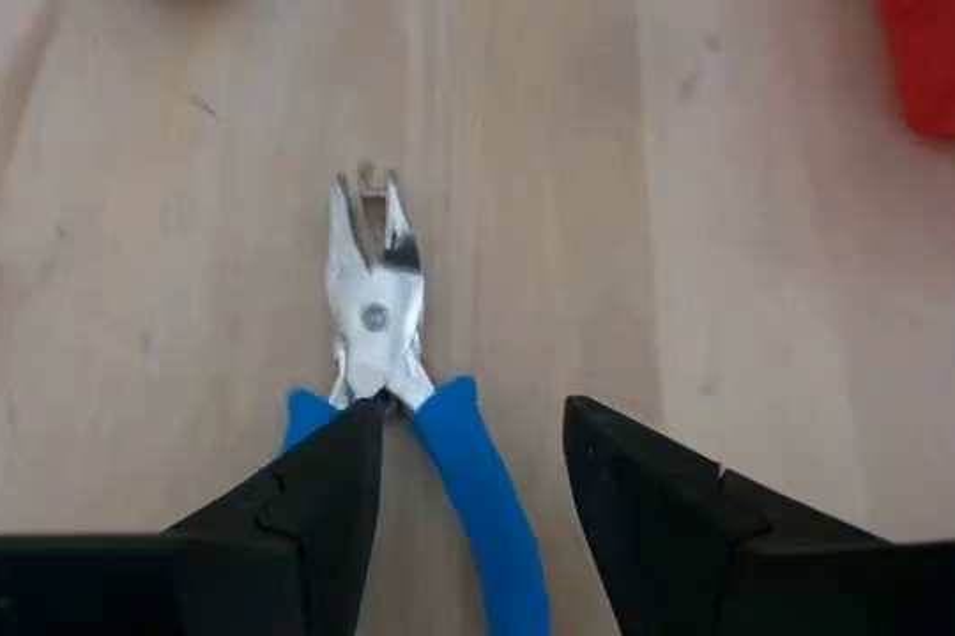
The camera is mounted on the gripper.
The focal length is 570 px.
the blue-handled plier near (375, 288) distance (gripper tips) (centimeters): 4.6
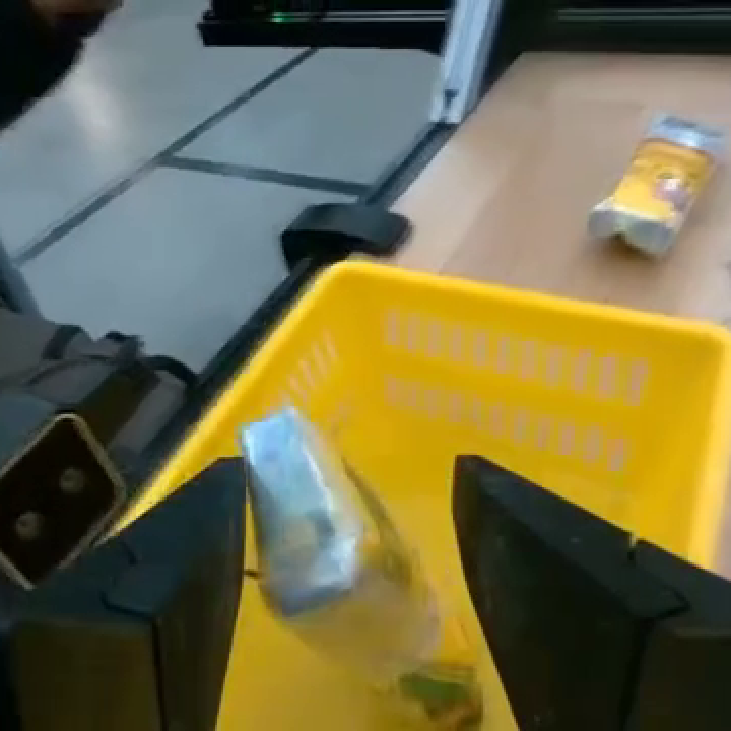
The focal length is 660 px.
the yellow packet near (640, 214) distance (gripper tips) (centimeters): 21.5
